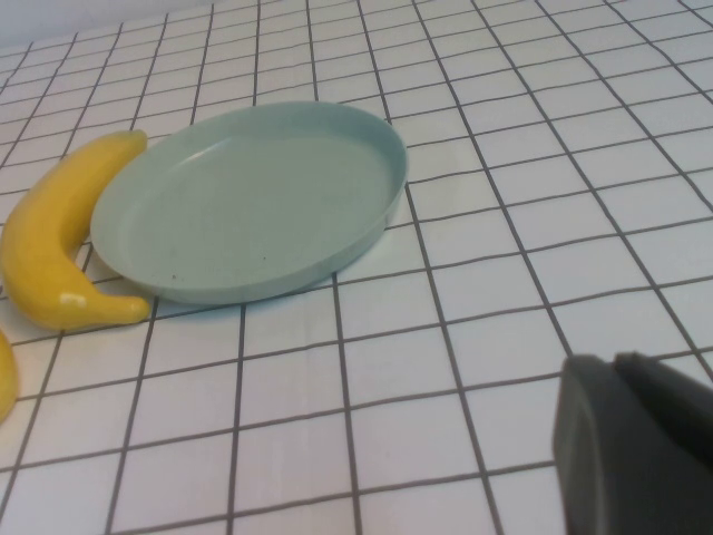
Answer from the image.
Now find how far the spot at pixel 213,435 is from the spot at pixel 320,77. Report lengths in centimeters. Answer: approx 35.1 centimetres
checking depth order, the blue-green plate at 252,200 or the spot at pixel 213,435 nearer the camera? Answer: The spot at pixel 213,435, I think.
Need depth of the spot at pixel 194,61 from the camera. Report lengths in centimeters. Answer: Roughly 62.0 centimetres.
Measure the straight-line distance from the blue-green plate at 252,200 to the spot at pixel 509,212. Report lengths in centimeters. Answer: About 15.7 centimetres.
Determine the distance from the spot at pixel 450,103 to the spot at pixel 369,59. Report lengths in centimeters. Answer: approx 11.2 centimetres
